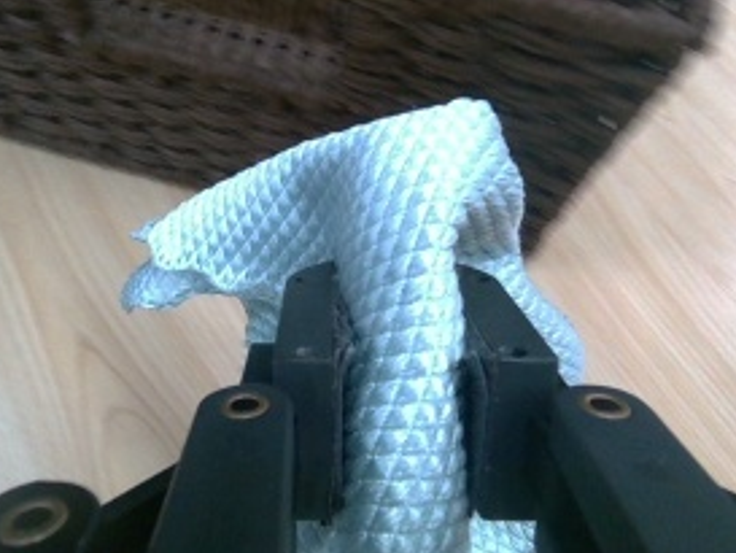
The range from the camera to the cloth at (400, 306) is 7.9 cm.
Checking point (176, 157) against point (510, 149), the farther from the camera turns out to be point (176, 157).
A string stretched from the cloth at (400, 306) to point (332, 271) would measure 1.8 cm.
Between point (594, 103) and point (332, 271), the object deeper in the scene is point (594, 103).
